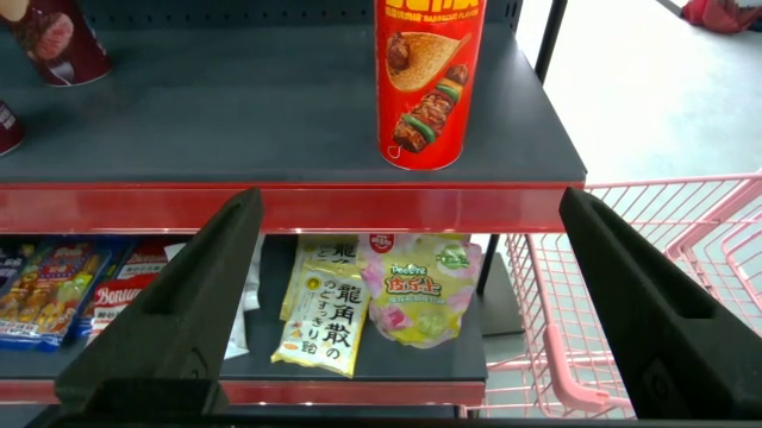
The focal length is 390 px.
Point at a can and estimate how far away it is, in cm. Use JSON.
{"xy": [426, 29], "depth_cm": 21.4}
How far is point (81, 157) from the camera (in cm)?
31.3
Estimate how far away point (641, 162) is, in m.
1.735
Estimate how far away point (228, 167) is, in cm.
29.9
